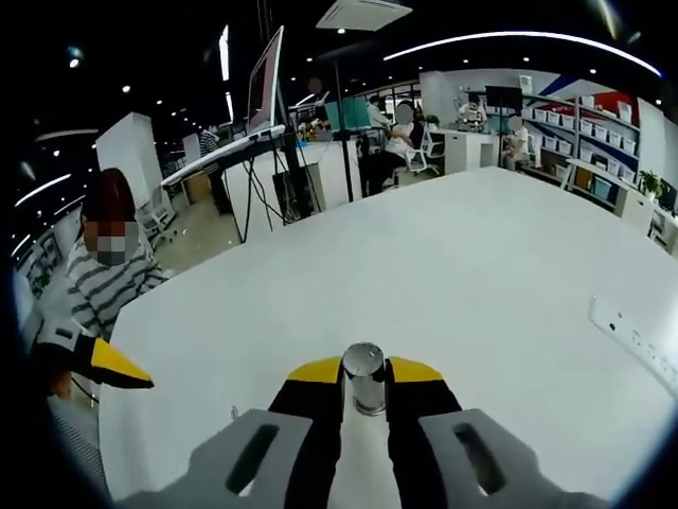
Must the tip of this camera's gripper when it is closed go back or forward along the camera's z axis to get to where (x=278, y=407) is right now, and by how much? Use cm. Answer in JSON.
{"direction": "back", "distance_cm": 6.0}

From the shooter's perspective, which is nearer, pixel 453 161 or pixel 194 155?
pixel 453 161

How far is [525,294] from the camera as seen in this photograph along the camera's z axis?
19.1 cm

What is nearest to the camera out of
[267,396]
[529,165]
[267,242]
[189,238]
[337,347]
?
[267,396]

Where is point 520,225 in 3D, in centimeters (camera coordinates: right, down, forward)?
(29.7, -6.0, 31.1)

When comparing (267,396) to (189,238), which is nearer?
(267,396)

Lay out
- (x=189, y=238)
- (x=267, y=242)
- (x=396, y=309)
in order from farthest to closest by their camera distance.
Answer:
(x=189, y=238) > (x=267, y=242) > (x=396, y=309)

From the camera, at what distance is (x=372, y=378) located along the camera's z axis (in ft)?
0.326

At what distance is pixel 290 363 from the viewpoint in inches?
6.68

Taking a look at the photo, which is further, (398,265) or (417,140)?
(417,140)

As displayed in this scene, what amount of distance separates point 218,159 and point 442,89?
5.784 m

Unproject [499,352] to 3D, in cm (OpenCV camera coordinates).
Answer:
(12.4, 7.9, 14.7)

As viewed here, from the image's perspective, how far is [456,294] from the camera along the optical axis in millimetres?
212

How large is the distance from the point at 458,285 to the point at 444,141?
10.905 feet

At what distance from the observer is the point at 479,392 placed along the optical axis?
124mm

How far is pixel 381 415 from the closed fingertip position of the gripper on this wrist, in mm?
49

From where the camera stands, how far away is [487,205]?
390mm

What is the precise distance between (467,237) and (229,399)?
1.146 feet

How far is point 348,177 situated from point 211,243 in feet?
5.460

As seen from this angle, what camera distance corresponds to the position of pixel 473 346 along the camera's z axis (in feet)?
0.522

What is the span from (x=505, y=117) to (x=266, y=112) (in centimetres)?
378.4

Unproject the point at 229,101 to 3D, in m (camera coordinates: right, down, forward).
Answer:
(-2.542, -3.252, 3.226)

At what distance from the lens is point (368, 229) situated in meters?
0.349

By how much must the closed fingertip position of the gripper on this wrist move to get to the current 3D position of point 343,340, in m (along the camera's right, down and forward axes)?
(-0.012, 0.009, 0.059)

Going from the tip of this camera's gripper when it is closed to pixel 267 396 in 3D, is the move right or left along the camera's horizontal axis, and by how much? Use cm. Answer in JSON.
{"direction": "left", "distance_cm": 7.1}

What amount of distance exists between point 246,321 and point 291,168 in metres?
0.496

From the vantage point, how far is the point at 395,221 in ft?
1.188
